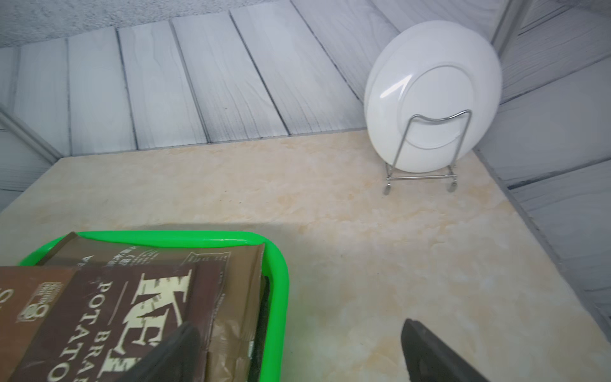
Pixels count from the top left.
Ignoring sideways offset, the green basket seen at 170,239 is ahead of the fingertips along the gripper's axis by 16.7 cm.
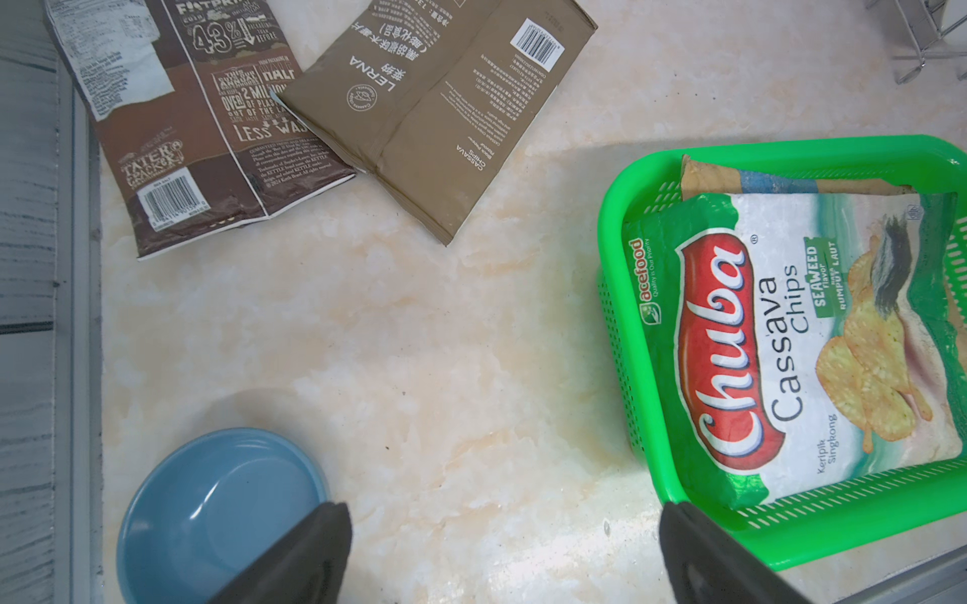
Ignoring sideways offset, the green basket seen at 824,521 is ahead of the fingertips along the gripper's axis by 7.7 cm.
